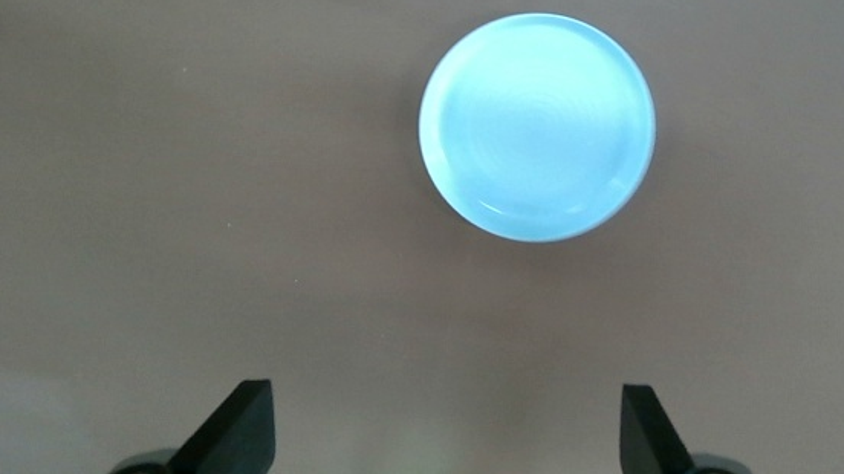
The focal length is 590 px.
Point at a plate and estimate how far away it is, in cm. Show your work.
Position in the image: (538, 115)
Endpoints: (419, 127), (655, 127)
Span in the image = 655 − 419 = 236 px
Actual span ≈ 18.8 cm
Depth = focal length × actual span ÷ span in the image = 590 × 18.8 ÷ 236 = 47.0 cm
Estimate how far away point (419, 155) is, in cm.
50.0
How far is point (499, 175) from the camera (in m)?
0.50
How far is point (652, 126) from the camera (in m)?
0.47
